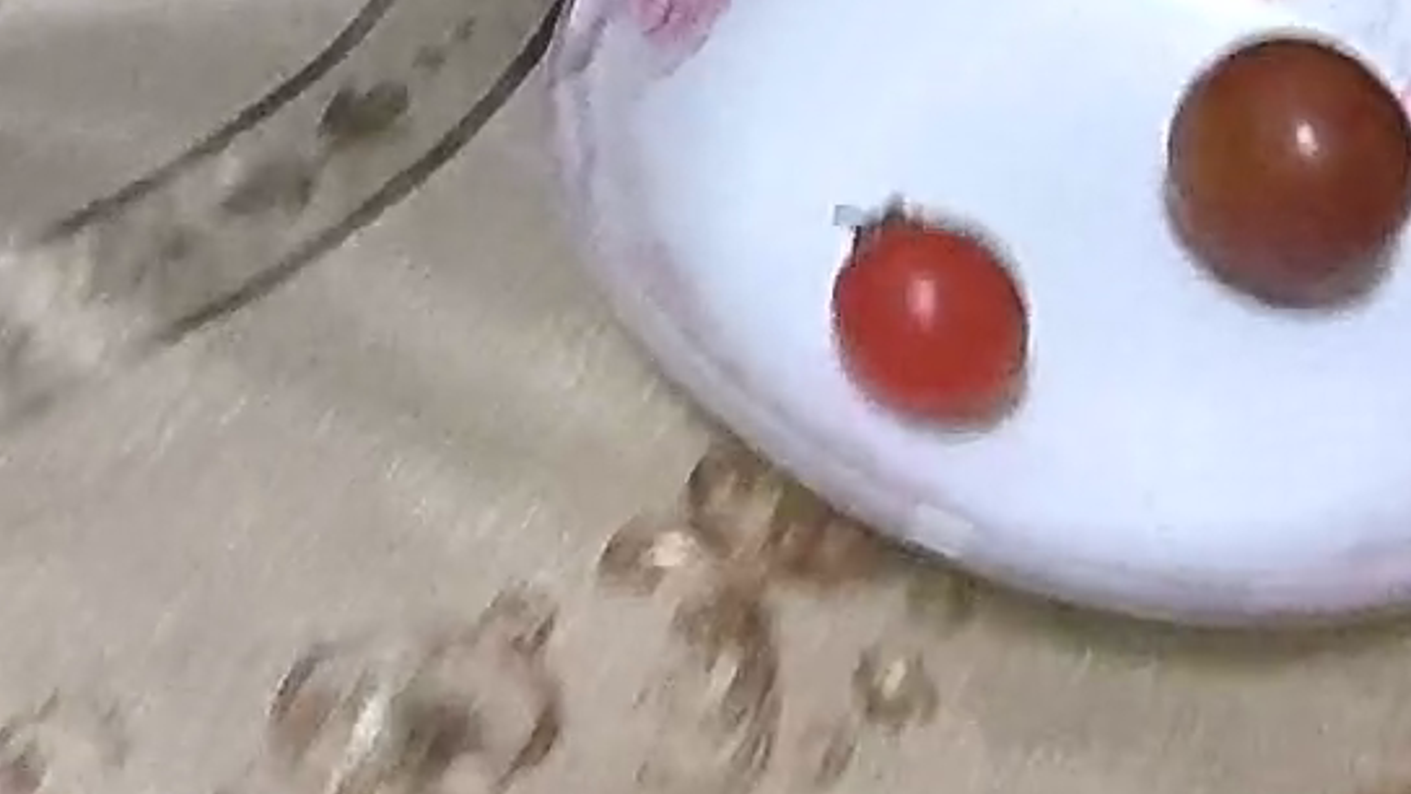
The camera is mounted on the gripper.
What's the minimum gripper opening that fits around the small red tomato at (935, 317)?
For the small red tomato at (935, 317), the width is 2.9 cm.
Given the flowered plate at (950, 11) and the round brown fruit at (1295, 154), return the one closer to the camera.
In this photo, of the flowered plate at (950, 11) and the round brown fruit at (1295, 154), the one closer to the camera is the round brown fruit.
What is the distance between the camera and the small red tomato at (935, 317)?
Relative to the camera, the small red tomato at (935, 317) sits at a depth of 26.5 cm.
